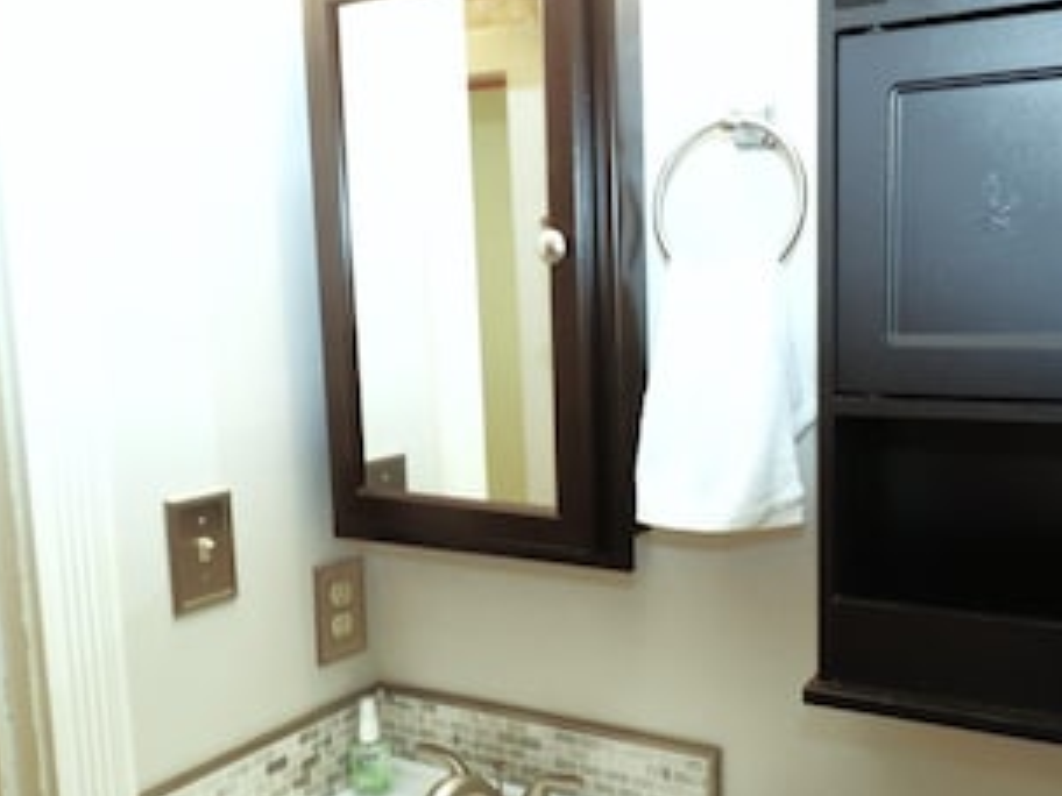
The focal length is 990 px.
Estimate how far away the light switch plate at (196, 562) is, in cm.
119.8
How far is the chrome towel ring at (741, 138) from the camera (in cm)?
109.2
